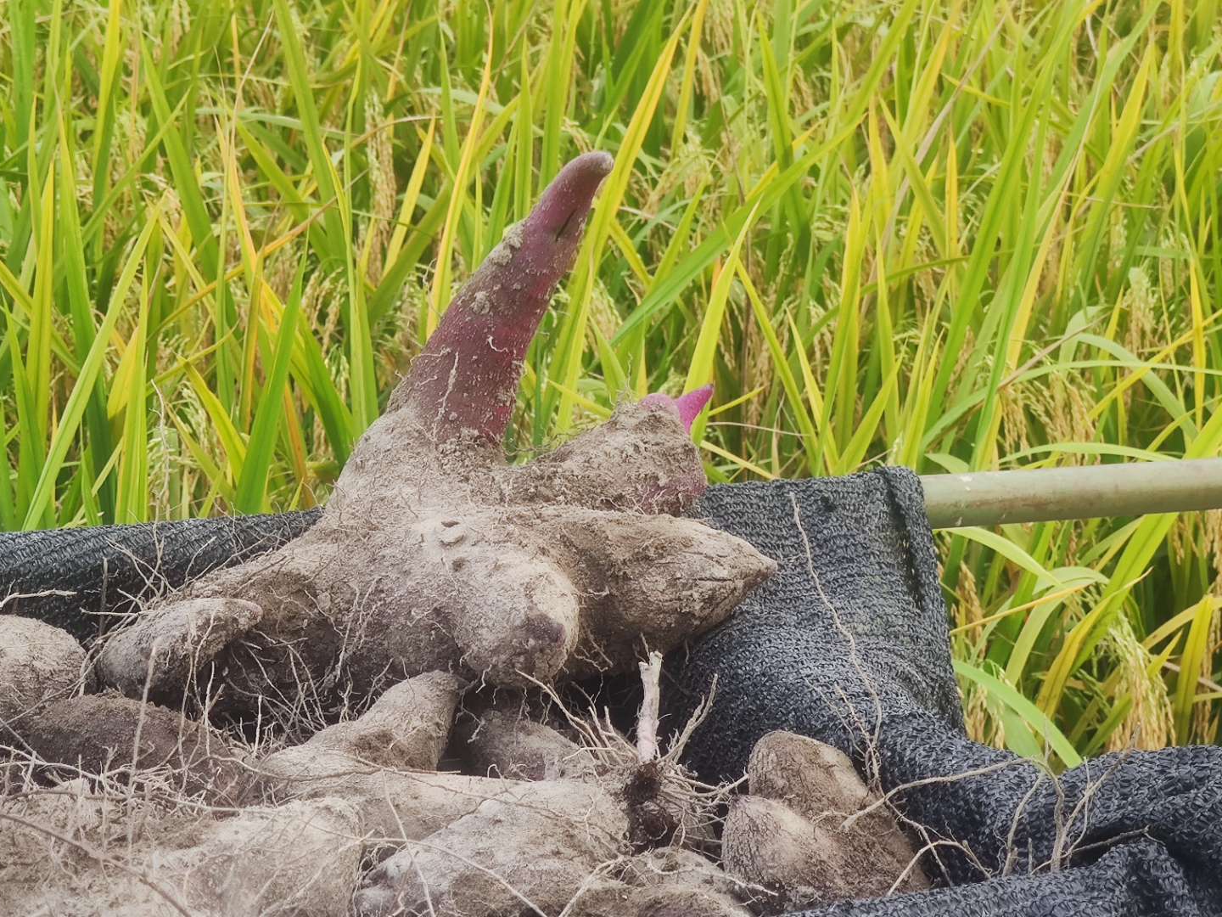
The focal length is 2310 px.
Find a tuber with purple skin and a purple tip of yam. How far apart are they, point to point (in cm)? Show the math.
Tuber with purple skin: at (463, 531), depth ≈ 99.4 cm
Purple tip of yam: at (504, 312), depth ≈ 106.0 cm
Gap in the image plane ≈ 10.0 cm
Depth gap = 106.0 − 99.4 = 6.6 cm
Distance = √(gap in the image plane² + depth gap²) = √(10.0² + 6.6²) = 12.0 cm
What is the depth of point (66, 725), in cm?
91.9
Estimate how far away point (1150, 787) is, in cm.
86.2
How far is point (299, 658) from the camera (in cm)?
100.0
